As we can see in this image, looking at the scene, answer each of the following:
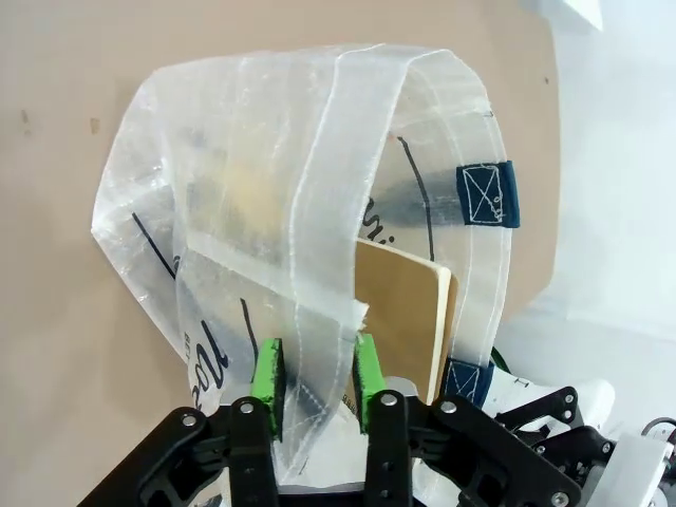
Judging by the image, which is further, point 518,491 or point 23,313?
point 23,313

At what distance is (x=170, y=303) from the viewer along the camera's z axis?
0.303 meters

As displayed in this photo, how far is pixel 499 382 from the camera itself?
2.618 ft

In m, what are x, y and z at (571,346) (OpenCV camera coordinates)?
(0.763, 0.287, 1.065)

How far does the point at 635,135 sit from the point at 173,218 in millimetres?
1098

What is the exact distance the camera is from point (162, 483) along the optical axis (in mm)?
78

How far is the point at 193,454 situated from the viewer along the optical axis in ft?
0.294

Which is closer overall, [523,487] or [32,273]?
[523,487]

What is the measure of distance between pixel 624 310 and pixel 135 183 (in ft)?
3.981

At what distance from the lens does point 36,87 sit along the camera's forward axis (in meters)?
0.196

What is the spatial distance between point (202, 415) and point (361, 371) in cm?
5.1

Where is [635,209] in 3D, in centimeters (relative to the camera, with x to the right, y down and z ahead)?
(82.4, -13.7, 82.8)

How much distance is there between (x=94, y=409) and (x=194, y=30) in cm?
33.5

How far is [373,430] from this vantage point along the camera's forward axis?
0.303 ft

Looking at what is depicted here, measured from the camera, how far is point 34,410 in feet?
0.784

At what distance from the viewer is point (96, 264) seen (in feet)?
0.847
